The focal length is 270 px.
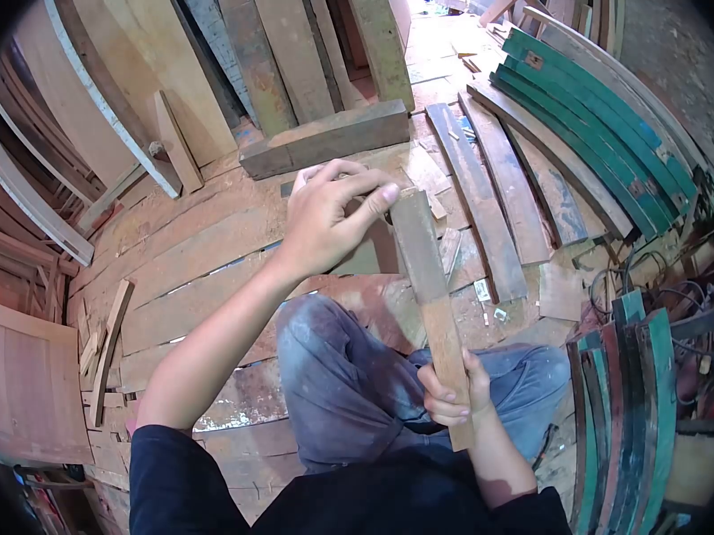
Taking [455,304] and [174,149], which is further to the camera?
[174,149]

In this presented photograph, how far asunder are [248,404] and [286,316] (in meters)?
0.444

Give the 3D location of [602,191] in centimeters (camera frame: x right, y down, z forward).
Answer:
(72.4, -22.2, 53.8)

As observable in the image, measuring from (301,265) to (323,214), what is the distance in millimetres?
49

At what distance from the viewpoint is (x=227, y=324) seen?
22.0 cm

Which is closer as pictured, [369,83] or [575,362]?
[575,362]

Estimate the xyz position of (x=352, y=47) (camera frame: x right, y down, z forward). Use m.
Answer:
(-0.024, -1.011, 0.958)

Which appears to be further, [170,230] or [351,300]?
[170,230]

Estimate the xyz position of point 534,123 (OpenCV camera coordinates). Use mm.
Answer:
(583, -476, 667)

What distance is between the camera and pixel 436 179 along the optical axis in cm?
83.0

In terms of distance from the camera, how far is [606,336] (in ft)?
1.518

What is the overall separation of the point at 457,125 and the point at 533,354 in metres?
0.794

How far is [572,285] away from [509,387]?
0.418m

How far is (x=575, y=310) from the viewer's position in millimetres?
607

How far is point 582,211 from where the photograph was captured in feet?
2.007

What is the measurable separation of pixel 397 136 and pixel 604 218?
0.744 metres

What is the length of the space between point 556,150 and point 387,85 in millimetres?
600

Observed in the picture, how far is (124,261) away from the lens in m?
1.029

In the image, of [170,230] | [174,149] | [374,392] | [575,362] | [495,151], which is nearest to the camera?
[374,392]

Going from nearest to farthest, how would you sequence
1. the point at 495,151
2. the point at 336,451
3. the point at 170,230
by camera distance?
the point at 336,451
the point at 495,151
the point at 170,230

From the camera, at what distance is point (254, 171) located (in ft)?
2.846

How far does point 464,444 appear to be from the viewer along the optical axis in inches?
11.01

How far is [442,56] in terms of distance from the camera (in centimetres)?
107.1
